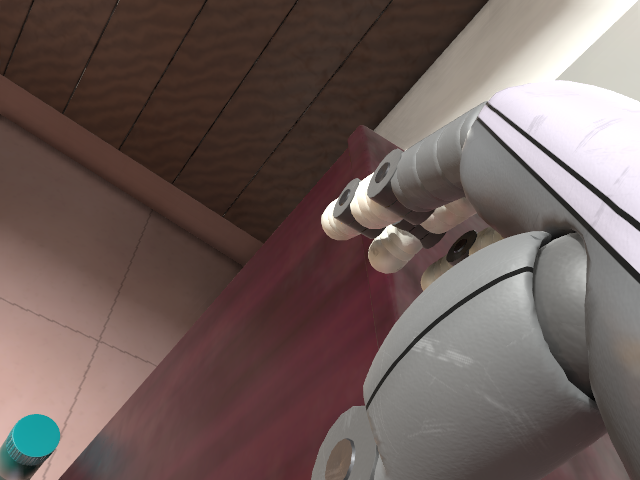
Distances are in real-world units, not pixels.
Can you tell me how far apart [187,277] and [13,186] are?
1.404ft

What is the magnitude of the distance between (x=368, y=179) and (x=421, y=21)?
43.41 inches

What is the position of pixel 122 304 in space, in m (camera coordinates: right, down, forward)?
(-0.421, 0.137, 1.286)

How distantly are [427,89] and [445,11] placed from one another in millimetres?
234

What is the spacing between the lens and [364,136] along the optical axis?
1.479ft

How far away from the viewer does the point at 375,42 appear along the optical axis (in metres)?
1.217

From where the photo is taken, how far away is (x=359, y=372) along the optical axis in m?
0.335

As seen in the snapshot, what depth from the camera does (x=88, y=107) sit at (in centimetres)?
138.2

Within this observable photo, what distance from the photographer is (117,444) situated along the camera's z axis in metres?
0.654

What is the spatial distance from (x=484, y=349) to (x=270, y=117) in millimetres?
1304

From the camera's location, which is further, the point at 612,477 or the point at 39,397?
the point at 39,397

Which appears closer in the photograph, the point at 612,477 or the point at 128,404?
the point at 612,477

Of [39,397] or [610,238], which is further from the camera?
[39,397]

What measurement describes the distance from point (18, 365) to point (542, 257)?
1156mm

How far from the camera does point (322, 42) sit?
4.037 ft

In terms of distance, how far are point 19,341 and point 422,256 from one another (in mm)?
954

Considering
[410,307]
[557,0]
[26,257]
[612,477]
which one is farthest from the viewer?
[26,257]

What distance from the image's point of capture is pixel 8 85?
4.514 feet

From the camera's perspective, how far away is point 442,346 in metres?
0.079

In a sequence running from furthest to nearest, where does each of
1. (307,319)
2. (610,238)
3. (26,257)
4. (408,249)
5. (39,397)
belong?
(26,257) > (39,397) > (307,319) > (408,249) > (610,238)

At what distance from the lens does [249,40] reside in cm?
124.6

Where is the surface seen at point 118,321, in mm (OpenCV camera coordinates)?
(-418, 169, 1252)

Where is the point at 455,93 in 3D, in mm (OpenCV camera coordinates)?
(175, -189, 778)
